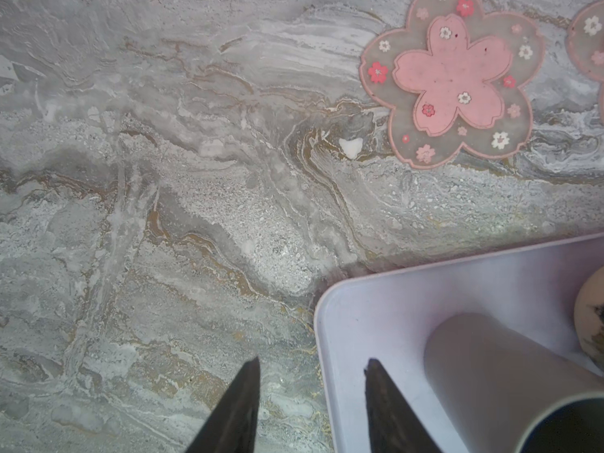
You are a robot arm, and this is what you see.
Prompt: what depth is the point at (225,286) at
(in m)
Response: 0.255 meters

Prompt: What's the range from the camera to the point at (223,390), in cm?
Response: 25.4 centimeters

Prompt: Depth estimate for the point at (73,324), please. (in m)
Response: 0.272 meters

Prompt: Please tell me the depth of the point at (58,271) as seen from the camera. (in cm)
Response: 27.4 centimeters

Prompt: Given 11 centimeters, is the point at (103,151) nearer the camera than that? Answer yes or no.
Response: No

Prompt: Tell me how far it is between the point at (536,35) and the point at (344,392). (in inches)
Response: 13.1 inches

